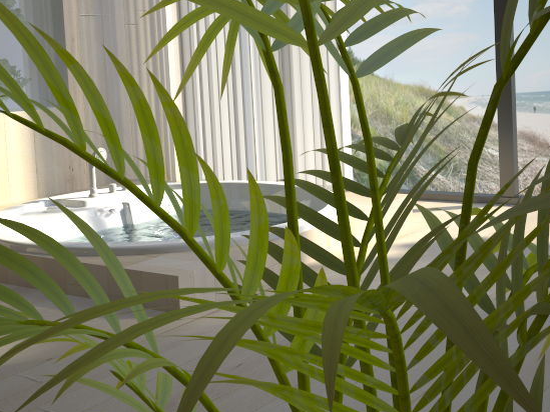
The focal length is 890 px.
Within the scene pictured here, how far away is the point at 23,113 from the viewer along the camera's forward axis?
453 centimetres

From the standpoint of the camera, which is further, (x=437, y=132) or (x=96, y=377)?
(x=437, y=132)

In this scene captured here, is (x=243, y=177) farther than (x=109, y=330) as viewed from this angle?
Yes

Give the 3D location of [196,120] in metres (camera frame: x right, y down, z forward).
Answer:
(-0.48, -0.52, 5.39)

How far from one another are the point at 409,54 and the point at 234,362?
1225cm

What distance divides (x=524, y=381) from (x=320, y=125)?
283 cm

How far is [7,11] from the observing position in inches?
19.1

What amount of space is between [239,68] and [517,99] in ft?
32.3

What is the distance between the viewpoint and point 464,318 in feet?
0.72

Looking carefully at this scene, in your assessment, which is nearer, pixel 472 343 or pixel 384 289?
pixel 472 343

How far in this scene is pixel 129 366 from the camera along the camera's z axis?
833 millimetres

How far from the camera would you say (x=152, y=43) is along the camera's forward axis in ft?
17.4

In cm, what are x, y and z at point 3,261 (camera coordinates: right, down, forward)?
(-19, 4, 62)

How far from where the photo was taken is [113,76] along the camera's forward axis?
5.04 meters

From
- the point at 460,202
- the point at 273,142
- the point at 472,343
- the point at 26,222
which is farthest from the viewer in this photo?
the point at 273,142

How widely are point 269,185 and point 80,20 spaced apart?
4.69 ft

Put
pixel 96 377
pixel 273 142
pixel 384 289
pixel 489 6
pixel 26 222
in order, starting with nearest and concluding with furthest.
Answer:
pixel 384 289
pixel 96 377
pixel 26 222
pixel 273 142
pixel 489 6

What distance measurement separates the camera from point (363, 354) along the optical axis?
48cm

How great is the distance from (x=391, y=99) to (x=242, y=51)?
9379 millimetres

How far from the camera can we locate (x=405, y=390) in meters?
0.50

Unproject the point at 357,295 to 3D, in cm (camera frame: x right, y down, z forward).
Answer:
(2, 3, 28)

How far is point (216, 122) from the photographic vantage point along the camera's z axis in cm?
532

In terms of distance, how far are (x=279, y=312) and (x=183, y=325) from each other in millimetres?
2204
